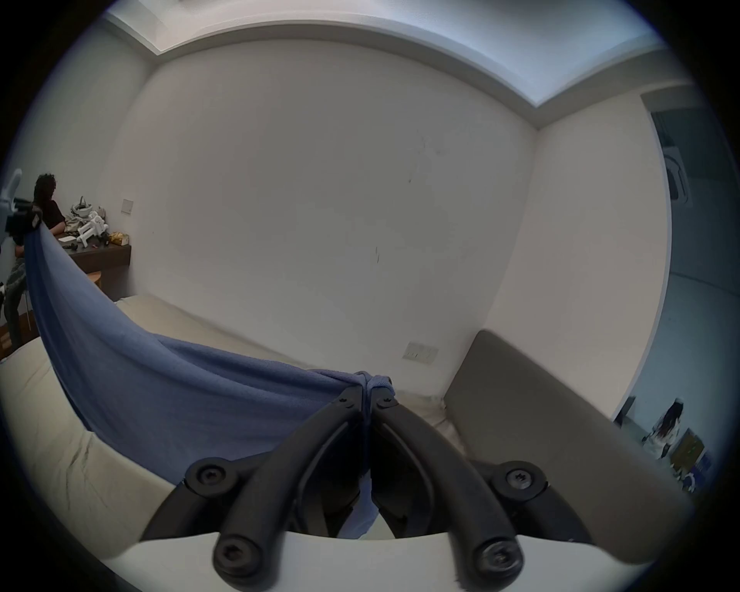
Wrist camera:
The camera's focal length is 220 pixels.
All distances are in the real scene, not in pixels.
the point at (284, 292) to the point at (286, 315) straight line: 11.9 cm.
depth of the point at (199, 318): 99.4 cm.
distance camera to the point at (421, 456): 5.5 cm.
